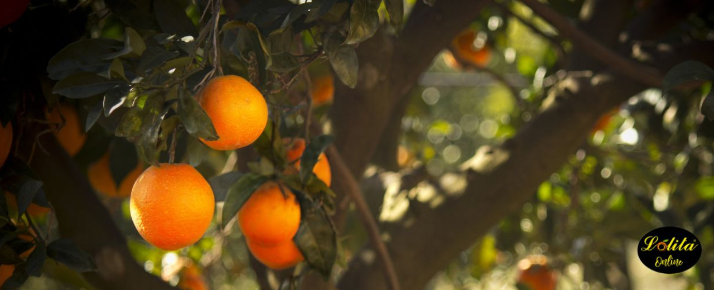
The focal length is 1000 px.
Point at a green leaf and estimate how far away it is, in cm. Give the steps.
Location: (316, 238)
Edges: (307, 198), (326, 278)
Size in pixels = √((326 - 307)² + (278 - 198)²) = 82 px
Real size ≈ 8.7 cm
Depth = focal length × real size / size in pixels = 1000 × 8.7 / 82 = 106.1 cm
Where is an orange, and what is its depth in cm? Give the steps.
Location: (171, 206)
Edges: (168, 163), (175, 249)
Size in pixels = √((175 - 168)² + (249 - 163)²) = 86 px
Real size ≈ 7.6 cm
Depth = focal length × real size / size in pixels = 1000 × 7.6 / 86 = 88.4 cm
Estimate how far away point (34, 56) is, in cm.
107.1
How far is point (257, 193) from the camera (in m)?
1.039
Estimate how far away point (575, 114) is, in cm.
138.1
